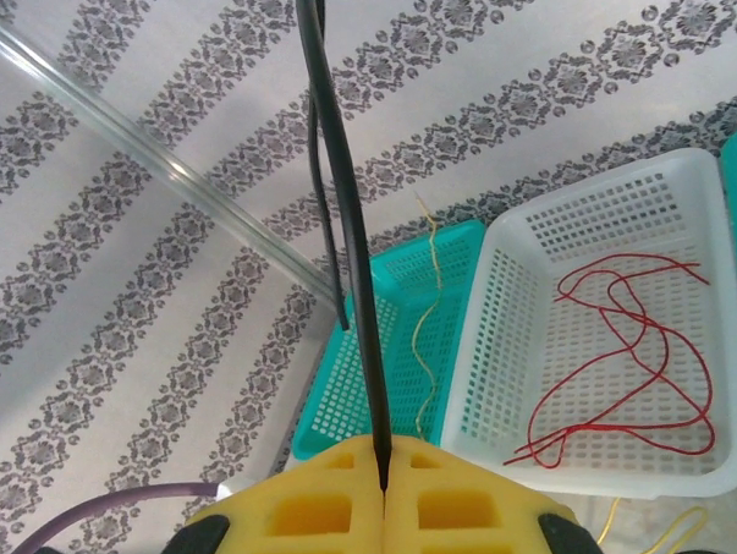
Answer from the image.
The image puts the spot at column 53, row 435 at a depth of 68.3 centimetres.
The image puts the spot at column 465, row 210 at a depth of 74.6 centimetres.
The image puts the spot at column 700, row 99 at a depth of 49.4 centimetres.
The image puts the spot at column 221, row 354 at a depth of 87.7 centimetres.
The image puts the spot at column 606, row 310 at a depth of 55.5 centimetres.
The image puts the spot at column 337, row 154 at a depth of 8.0 centimetres.
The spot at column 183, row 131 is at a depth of 79.7 centimetres.
